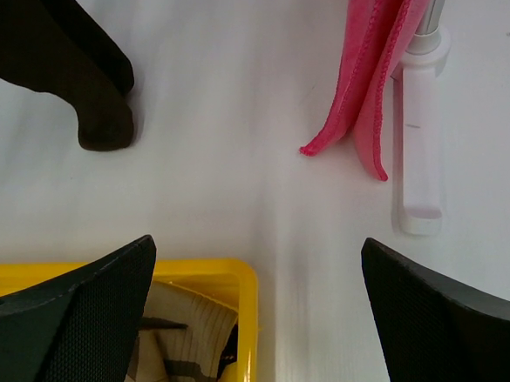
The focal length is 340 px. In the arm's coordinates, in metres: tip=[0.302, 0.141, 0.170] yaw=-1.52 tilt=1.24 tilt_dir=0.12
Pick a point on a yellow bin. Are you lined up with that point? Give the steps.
Yellow bin: at (224, 280)
Spot straight below the gripper: (299, 290)
Error right in the image ≈ -0.053 m
Error up in the image ≈ 0.003 m
Image right, in the arm's axes = (cos(yaw), sin(yaw)) = (cos(-1.52), sin(-1.52)) = (0.051, -0.999)
Image up, in the arm's axes = (-sin(yaw), cos(yaw)) = (0.999, 0.051)
Move = error right · image right + error up · image up = -0.053 · (0.051, -0.999) + 0.003 · (0.999, 0.051) = (0.000, 0.053) m
Goal = tip + move = (0.302, 0.141) + (0.000, 0.053) = (0.302, 0.194) m
Distance to move = √(0.000² + 0.053²) = 0.053 m
Lined up (within 0.02 m)? 0.053 ≥ 0.02, so no
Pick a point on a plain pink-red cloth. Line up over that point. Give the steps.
Plain pink-red cloth: at (381, 25)
Spot straight below the gripper: (299, 290)
Error right in the image ≈ 0.065 m
Error up in the image ≈ 0.110 m
Image right, in the arm's axes = (cos(yaw), sin(yaw)) = (cos(-1.52), sin(-1.52)) = (0.051, -0.999)
Image up, in the arm's axes = (-sin(yaw), cos(yaw)) = (0.999, 0.051)
Move = error right · image right + error up · image up = 0.065 · (0.051, -0.999) + 0.110 · (0.999, 0.051) = (0.113, -0.059) m
Goal = tip + move = (0.302, 0.141) + (0.113, -0.059) = (0.415, 0.082) m
Distance to move = √(0.113² + (-0.059)²) = 0.127 m
Lined up before the move (within 0.02 m)? 0.127 ≥ 0.02, so no
